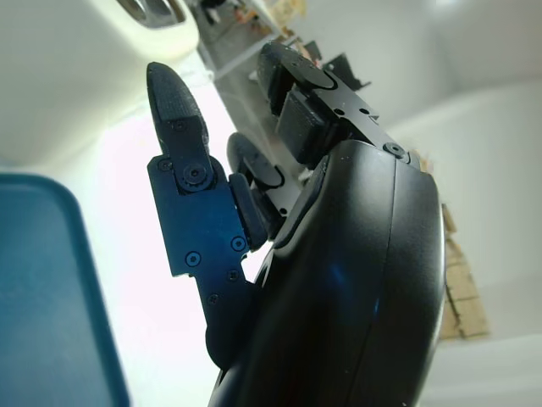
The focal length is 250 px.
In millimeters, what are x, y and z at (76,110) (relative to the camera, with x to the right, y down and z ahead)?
(-125, -60, 171)

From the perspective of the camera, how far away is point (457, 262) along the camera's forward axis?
2.774m

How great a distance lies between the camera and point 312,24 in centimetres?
333.6

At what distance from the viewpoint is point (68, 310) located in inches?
7.74

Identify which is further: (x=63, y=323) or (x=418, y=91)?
(x=418, y=91)

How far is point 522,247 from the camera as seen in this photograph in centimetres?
289.6

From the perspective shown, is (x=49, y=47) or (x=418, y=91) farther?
(x=418, y=91)

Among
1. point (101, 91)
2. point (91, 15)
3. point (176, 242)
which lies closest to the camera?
point (176, 242)

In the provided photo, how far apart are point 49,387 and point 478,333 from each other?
4.140 m

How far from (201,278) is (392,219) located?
0.053m

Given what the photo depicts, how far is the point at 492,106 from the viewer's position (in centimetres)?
272.2

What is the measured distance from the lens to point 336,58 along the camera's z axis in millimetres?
3385

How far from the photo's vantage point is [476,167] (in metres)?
2.875

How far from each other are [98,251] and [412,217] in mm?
257

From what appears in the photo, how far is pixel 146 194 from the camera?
0.304 metres

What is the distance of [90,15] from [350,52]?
3.926 m

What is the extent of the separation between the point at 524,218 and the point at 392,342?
13.238 ft

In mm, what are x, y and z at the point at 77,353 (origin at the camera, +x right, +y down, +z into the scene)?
(-142, 119, 192)

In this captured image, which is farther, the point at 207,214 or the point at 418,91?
the point at 418,91

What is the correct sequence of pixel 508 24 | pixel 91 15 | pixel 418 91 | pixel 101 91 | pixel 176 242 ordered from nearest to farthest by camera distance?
pixel 176 242, pixel 91 15, pixel 101 91, pixel 508 24, pixel 418 91

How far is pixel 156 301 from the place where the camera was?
268mm

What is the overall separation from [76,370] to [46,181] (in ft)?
0.499

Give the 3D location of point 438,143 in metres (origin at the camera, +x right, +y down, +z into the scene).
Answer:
(2.114, -0.663, 3.035)
